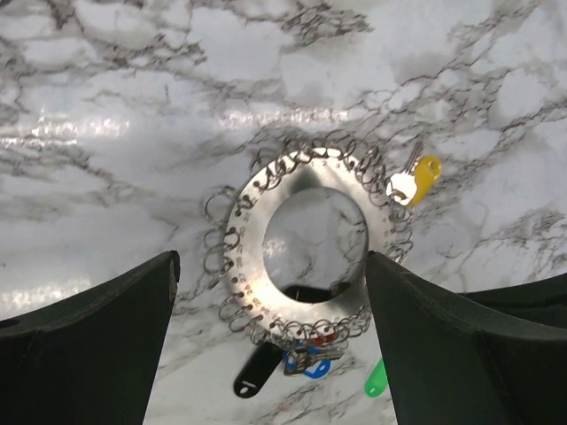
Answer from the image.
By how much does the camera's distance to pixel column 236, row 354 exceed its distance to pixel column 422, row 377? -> 16.0 cm
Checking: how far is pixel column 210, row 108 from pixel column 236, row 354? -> 17.1 cm
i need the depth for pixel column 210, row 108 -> 21.2 cm
